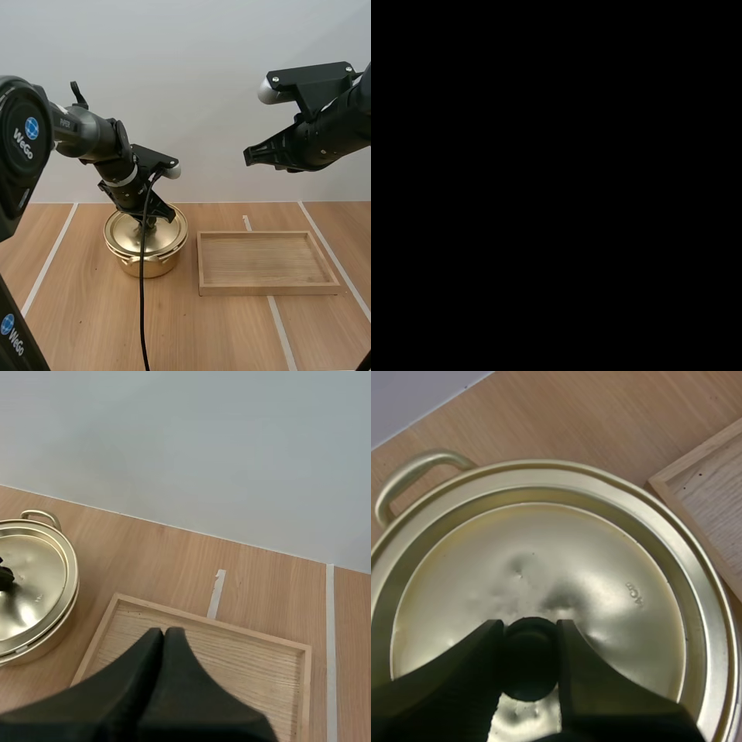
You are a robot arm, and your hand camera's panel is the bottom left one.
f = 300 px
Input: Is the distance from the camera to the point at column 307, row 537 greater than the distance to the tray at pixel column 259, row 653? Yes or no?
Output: Yes.
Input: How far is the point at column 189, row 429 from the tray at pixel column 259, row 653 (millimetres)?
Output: Just about 283 mm.
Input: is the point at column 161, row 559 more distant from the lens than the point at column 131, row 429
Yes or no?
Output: Yes.
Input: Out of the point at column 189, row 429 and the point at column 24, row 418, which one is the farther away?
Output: The point at column 24, row 418 is further.
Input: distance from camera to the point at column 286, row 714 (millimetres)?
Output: It's roughly 332 mm from the lens.
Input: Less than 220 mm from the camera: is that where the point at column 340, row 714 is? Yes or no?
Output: No.
